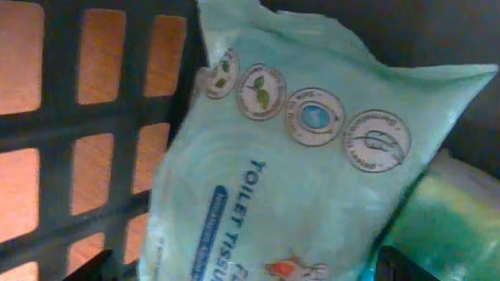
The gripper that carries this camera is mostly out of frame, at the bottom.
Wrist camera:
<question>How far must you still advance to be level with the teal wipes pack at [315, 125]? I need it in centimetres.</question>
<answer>1.4 cm.</answer>
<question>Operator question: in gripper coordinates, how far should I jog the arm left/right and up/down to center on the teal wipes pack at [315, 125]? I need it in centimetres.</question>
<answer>1.6 cm to the right, 3.2 cm up.</answer>
